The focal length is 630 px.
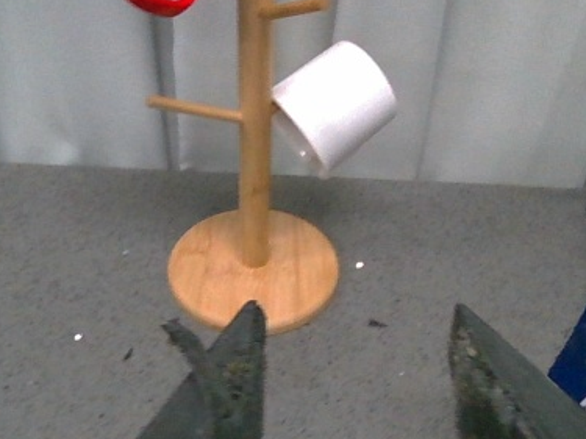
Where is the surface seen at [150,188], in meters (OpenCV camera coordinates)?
(-0.132, -0.029, 0.579)

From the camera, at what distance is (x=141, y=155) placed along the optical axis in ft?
1.933

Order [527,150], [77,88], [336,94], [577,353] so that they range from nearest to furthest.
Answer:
[577,353], [336,94], [77,88], [527,150]

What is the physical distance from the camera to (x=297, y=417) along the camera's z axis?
0.390 metres

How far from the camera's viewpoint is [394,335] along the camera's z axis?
1.476 ft

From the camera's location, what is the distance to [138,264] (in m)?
0.494

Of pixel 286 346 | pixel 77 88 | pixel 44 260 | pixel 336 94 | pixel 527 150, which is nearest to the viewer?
pixel 336 94

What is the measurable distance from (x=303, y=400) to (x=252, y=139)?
0.560ft

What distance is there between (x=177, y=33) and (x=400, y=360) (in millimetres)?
302

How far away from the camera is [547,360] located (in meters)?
0.440

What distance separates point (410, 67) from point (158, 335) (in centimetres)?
29.9

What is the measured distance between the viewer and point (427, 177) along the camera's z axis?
612 mm

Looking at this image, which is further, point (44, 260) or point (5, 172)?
point (5, 172)

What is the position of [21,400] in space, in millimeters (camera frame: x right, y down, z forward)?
(-169, 113, 388)

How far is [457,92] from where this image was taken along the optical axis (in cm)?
55.6

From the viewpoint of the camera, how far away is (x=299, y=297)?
0.458 m

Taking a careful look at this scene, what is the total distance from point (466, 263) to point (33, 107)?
0.407m

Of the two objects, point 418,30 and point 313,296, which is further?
point 418,30

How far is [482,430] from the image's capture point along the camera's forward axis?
86 mm

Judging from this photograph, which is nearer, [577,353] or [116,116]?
[577,353]

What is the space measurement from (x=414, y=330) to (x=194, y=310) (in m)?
0.159

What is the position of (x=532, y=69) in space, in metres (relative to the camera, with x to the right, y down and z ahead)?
(0.206, -0.130, 0.536)

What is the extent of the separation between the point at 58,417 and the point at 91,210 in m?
0.214
